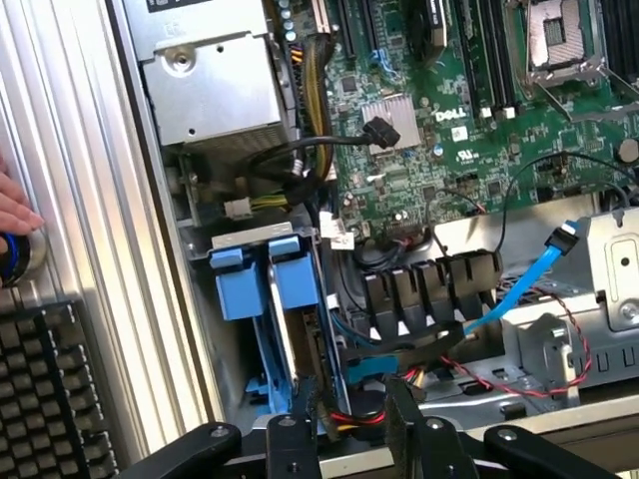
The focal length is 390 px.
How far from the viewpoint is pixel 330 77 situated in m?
0.341

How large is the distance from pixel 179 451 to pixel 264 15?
0.193 meters

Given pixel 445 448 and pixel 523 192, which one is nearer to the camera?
pixel 445 448

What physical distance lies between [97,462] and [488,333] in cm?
36.1

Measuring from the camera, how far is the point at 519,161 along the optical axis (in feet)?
1.147

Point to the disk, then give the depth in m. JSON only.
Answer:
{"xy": [282, 334], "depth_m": 0.228}

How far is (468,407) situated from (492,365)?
48mm

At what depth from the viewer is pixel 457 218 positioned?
0.354 m

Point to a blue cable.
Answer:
[518, 289]

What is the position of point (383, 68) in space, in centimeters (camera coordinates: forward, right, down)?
(34.0, 5.7, -15.3)

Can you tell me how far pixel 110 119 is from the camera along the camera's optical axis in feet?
1.190

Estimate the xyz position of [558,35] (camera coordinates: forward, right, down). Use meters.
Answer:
(0.337, 0.208, -0.181)

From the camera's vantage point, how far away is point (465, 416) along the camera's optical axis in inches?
9.35

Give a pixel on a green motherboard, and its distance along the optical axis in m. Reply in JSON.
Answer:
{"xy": [439, 120], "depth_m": 0.345}

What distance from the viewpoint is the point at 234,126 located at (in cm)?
20.0

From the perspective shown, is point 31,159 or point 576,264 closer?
point 576,264

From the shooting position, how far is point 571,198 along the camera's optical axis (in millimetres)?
366

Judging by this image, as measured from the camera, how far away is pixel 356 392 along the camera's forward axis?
0.798 feet

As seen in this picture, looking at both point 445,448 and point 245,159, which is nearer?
point 445,448

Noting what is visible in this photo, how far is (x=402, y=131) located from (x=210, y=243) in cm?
19.4
